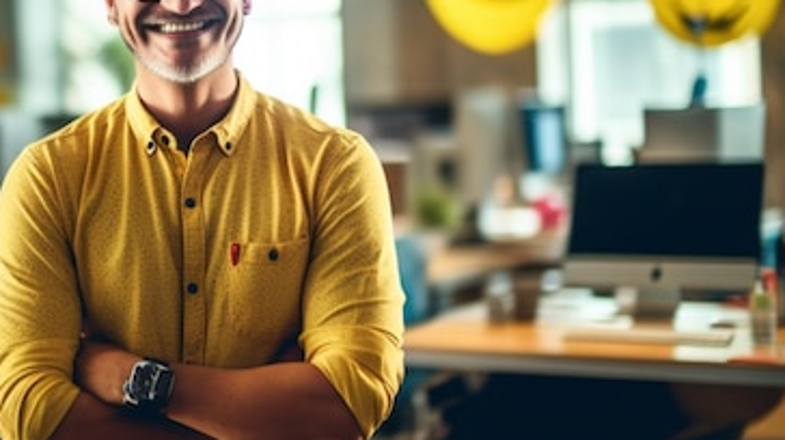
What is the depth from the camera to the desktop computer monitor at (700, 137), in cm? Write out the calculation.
Edges: (643, 134), (763, 133)
Physical span across the line of sight ≈ 35.2 cm
Span in the image = sqrt((763 - 643)^2 + (134 - 133)^2) = 120 px
Focal length ≈ 1600 px
Distance from the camera = focal length * physical span / span in the image = 1600 * 35.2 / 120 = 469.3 cm
